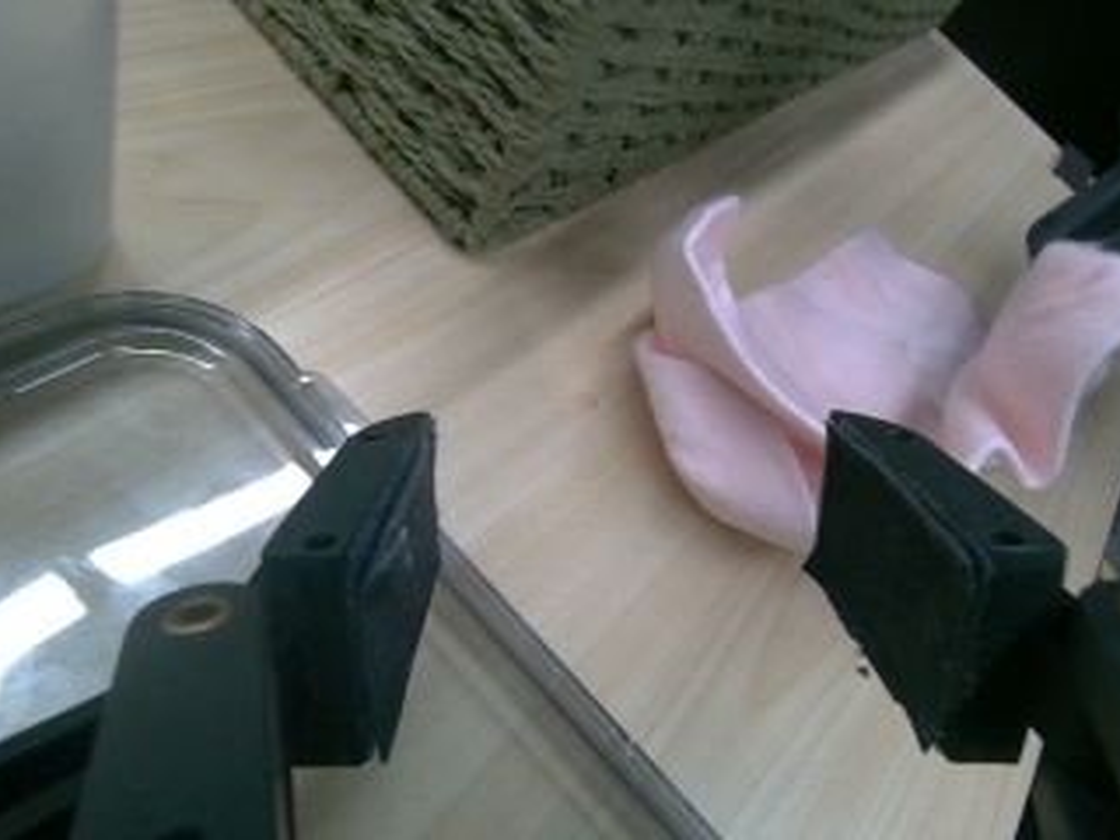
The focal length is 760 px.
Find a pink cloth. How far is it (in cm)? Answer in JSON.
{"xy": [859, 341], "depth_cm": 25.0}
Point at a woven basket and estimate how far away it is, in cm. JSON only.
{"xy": [516, 103], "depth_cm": 16.7}
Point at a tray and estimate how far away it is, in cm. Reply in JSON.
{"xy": [64, 470], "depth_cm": 13.6}
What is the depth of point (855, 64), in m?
0.35
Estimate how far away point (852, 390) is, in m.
0.24
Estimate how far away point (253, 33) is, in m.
0.21
